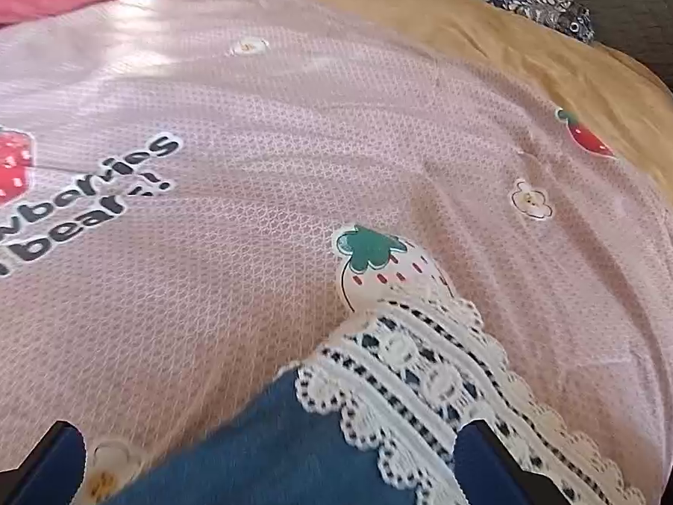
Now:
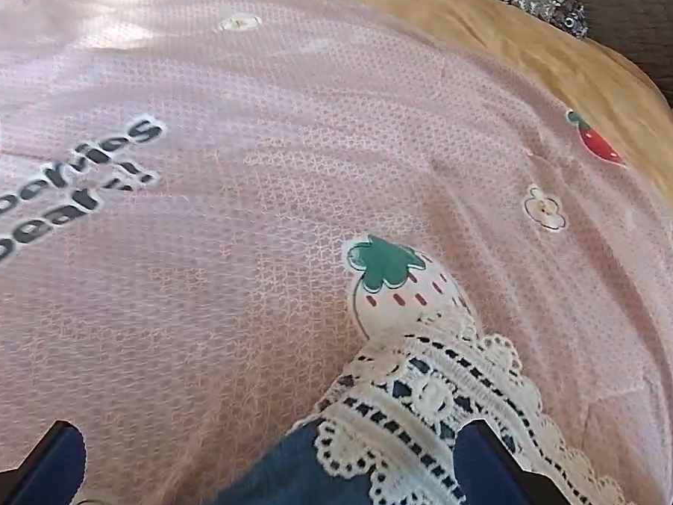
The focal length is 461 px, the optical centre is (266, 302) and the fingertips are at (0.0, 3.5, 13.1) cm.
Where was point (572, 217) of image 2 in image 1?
[558, 206]
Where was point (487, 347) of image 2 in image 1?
[450, 307]
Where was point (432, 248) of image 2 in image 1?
[416, 236]
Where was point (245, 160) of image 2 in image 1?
[251, 168]
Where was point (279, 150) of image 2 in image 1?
[281, 158]
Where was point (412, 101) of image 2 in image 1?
[406, 110]
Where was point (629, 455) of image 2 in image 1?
[611, 420]
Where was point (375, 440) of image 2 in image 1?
[346, 383]
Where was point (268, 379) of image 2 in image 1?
[264, 345]
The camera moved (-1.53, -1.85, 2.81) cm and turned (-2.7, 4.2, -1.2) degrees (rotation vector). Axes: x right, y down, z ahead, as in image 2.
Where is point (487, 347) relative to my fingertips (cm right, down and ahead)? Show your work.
Match in image 1: (450, 307)
Lens distortion: too large to triangulate
Depth by eye ≈ 14.2 cm
Right of the camera ≈ 7.5 cm
Down from the camera ≈ 1.5 cm
From the fingertips = (right, down, depth) - fingertips = (7.5, 1.5, 14.2) - (0.0, 3.5, 13.1) = (7.5, -2.0, 1.1) cm
Between the fingers? no
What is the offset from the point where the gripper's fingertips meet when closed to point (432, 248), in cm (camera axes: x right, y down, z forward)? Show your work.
Match in image 1: (416, 236)
Lens distortion: small
Corrected for the turn = (416, 236) rotated by (2.7, -4.2, 1.2) degrees = (382, 218)
Disparity in x = 382 - 432 = -50 px
Pixels from centre = 382 - 266 = 116 px
Depth = (focal length × move right - pixels from centre × move ahead) / disparity = (461 × (-1.53) - 116 × 2.81) / (-50) = (-705.33 - 325.96) / (-50) = -1031.29 / (-50) = 20.6 cm
Right of the camera ≈ 7.8 cm
Down from the camera ≈ -2.5 cm
From the fingertips = (right, down, depth) - fingertips = (7.8, -2.5, 20.6) - (0.0, 3.5, 13.1) = (7.8, -6.0, 7.5) cm
Between the fingers? no
